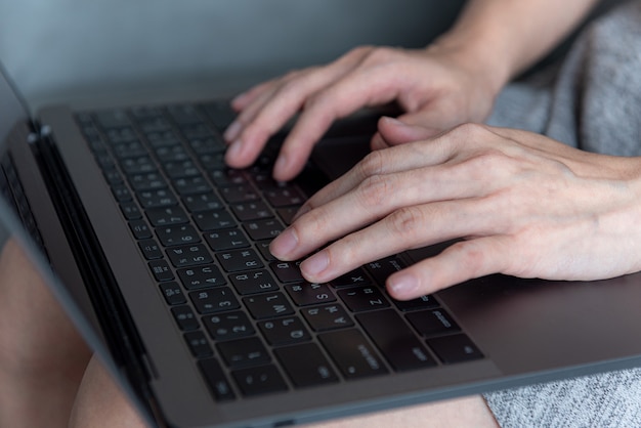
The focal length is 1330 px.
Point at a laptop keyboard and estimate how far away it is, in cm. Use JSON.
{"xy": [242, 271], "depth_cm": 71.9}
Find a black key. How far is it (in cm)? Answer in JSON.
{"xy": [395, 340], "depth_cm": 66.3}
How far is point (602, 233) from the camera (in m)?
0.728
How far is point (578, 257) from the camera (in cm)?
72.1
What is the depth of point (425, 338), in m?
0.666
